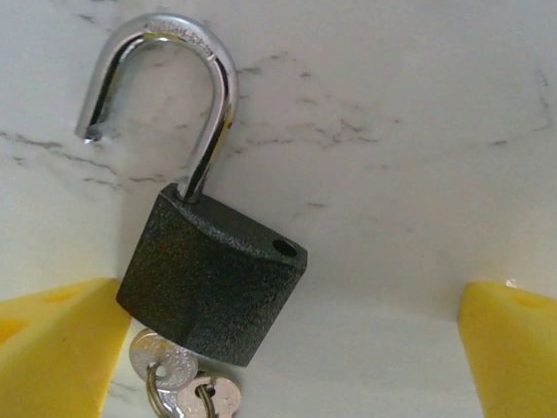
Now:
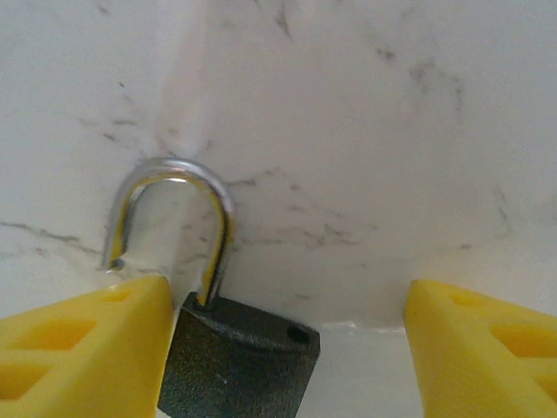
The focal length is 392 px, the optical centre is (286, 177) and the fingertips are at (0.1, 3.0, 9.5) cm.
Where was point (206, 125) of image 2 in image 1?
out of view
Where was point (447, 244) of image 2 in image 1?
[480, 139]
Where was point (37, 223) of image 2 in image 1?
[11, 128]
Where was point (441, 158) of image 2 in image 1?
[477, 33]
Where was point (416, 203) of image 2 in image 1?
[445, 90]
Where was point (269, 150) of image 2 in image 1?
[276, 29]
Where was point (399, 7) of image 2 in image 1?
out of view
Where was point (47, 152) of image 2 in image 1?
[15, 39]
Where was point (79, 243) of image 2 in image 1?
[62, 150]
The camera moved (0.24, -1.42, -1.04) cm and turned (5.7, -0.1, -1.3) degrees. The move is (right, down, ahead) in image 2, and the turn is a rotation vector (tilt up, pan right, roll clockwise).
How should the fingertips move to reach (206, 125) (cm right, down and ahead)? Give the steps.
Match in image 1: out of view, so can't triangulate
Estimated depth ≈ 8.3 cm
Right of the camera = (x - centre x) * depth / focal length = (206 - 286) * 8.3 / 392 = -1.7 cm
Down from the camera = (y - centre y) * depth / focal length = (125 - 177) * 8.3 / 392 = -1.1 cm
From the fingertips = (right, down, depth) - fingertips = (-1.7, -1.1, 8.3) - (0.1, 3.0, 9.5) = (-1.8, -4.1, -1.2) cm
Would the fingertips close on that exact spot? no
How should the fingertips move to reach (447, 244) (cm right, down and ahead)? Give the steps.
Match in image 1: (480, 139)
Lens distortion: small
Without the rotation = (480, 139) rotated by (-5.7, 0.1, 1.3) degrees = (480, 182)
Parallax in y = 182 - 244 = -62 px
Pixels from centre = 182 - 177 = 5 px
Depth = (focal length * move down - pixels from centre * move ahead) / parallax = (392 * (-1.42) - 5 * (-1.04)) / (-62) = (-556.64 - (-5.2)) / (-62) = -551.44 / (-62) = 8.9 cm
Right of the camera = (x - centre x) * depth / focal length = (447 - 286) * 8.9 / 392 = 3.7 cm
Down from the camera = (y - centre y) * depth / focal length = (244 - 177) * 8.9 / 392 = 1.5 cm
From the fingertips = (right, down, depth) - fingertips = (3.7, 1.5, 8.9) - (0.1, 3.0, 9.5) = (3.6, -1.5, -0.6) cm
Would the fingertips close on that exact spot? maybe
